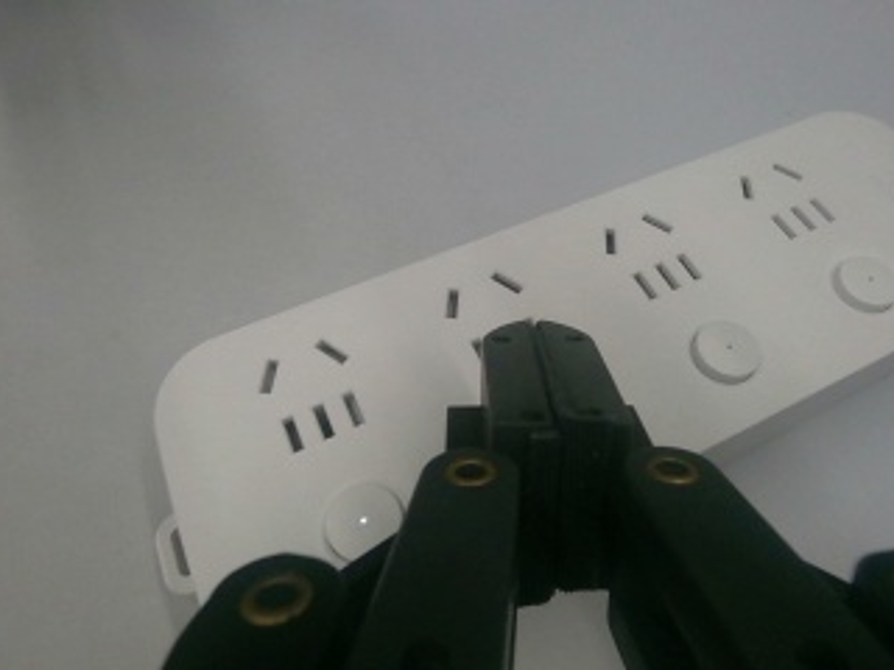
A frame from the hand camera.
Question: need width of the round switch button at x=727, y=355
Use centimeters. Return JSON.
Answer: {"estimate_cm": 1.5}

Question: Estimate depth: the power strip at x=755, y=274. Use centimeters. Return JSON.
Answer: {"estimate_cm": 14.4}

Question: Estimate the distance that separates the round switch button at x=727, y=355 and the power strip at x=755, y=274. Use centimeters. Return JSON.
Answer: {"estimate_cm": 2.6}

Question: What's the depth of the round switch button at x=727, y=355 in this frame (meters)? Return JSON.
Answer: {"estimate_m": 0.131}

